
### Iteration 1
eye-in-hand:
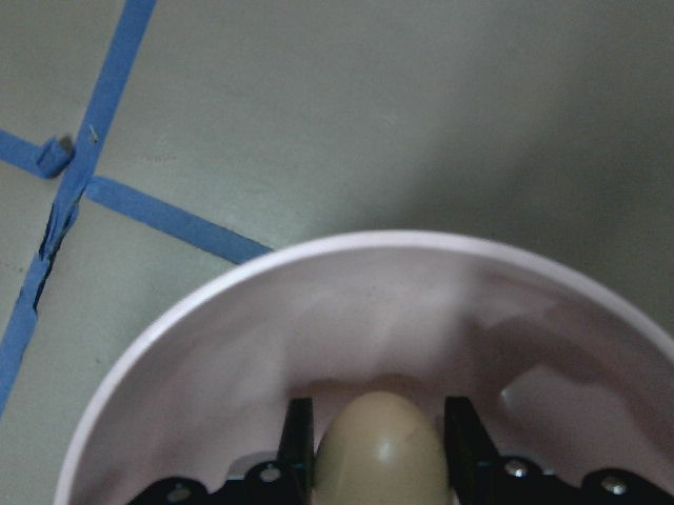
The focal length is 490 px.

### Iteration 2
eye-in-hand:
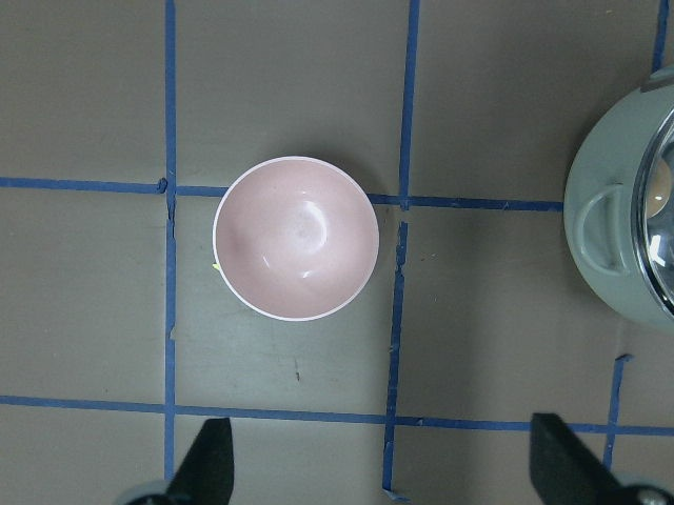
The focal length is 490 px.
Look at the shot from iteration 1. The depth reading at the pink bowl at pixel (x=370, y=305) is 14.2 cm.
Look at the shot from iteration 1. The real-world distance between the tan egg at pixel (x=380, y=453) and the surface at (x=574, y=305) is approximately 6.7 cm.
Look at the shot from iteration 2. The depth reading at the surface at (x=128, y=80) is 48.7 cm.
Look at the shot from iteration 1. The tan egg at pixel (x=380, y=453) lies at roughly 13.0 cm from the camera.
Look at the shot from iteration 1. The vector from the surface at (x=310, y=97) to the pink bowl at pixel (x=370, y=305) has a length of 7.5 cm.
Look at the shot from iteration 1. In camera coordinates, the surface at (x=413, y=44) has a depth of 16.3 cm.
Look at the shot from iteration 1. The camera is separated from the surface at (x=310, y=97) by 16.6 cm.
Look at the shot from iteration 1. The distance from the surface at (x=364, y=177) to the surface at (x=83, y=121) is 10.2 cm.
